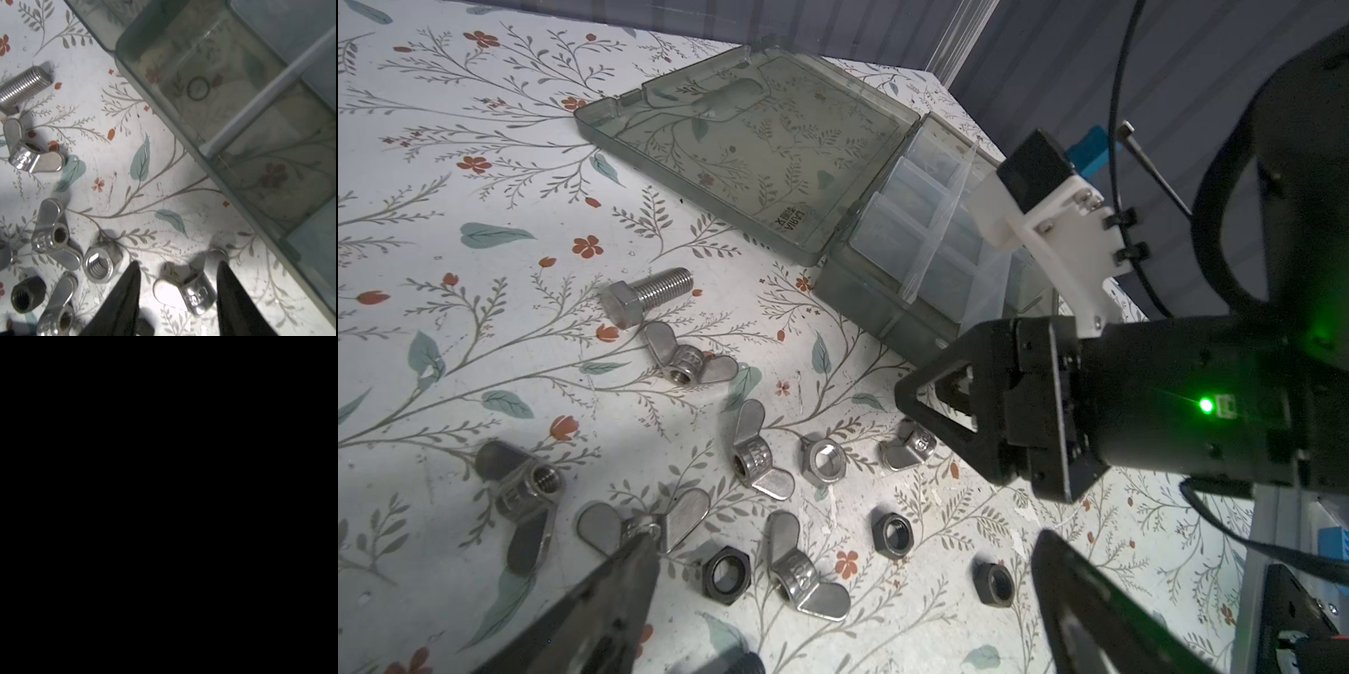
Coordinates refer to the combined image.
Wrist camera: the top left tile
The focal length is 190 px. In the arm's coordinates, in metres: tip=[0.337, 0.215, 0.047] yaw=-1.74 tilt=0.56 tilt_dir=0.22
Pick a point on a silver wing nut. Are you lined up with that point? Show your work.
Silver wing nut: at (185, 292)
Going straight down, the gripper lands at: (189, 243)
Error right in the picture ≈ -0.002 m
Error up in the picture ≈ -0.027 m
Picture right, in the arm's axes = (cos(yaw), sin(yaw)) = (cos(-1.74), sin(-1.74)) = (-0.168, -0.986)
Picture up, in the arm's axes = (-sin(yaw), cos(yaw)) = (0.986, -0.168)
Move = error right × picture right + error up × picture up = -0.002 × (-0.168, -0.986) + (-0.027) × (0.986, -0.168) = (-0.026, 0.007) m
Goal = tip + move = (0.337, 0.215) + (-0.026, 0.007) = (0.311, 0.222) m
Length of the move = √((-0.026)² + 0.007²) = 0.027 m
Lined up (within 0.02 m)? 0.027 ≥ 0.02, so no
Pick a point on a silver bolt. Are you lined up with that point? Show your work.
Silver bolt: at (12, 87)
Going straight down, the gripper lands at: (189, 243)
Error right in the picture ≈ -0.130 m
Error up in the picture ≈ 0.108 m
Picture right, in the arm's axes = (cos(yaw), sin(yaw)) = (cos(-1.74), sin(-1.74)) = (-0.168, -0.986)
Picture up, in the arm's axes = (-sin(yaw), cos(yaw)) = (0.986, -0.168)
Move = error right × picture right + error up × picture up = -0.130 × (-0.168, -0.986) + 0.108 × (0.986, -0.168) = (0.128, 0.110) m
Goal = tip + move = (0.337, 0.215) + (0.128, 0.110) = (0.465, 0.325) m
Length of the move = √(0.128² + 0.110²) = 0.169 m
Lined up (within 0.02 m)? 0.169 ≥ 0.02, so no
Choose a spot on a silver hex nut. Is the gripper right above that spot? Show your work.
Silver hex nut: at (101, 266)
Going straight down, the gripper lands at: (189, 243)
Error right in the picture ≈ -0.061 m
Error up in the picture ≈ -0.016 m
Picture right, in the arm's axes = (cos(yaw), sin(yaw)) = (cos(-1.74), sin(-1.74)) = (-0.168, -0.986)
Picture up, in the arm's axes = (-sin(yaw), cos(yaw)) = (0.986, -0.168)
Move = error right × picture right + error up × picture up = -0.061 × (-0.168, -0.986) + (-0.016) × (0.986, -0.168) = (-0.006, 0.063) m
Goal = tip + move = (0.337, 0.215) + (-0.006, 0.063) = (0.331, 0.278) m
Length of the move = √((-0.006)² + 0.063²) = 0.063 m
Lined up (within 0.02 m)? 0.063 ≥ 0.02, so no
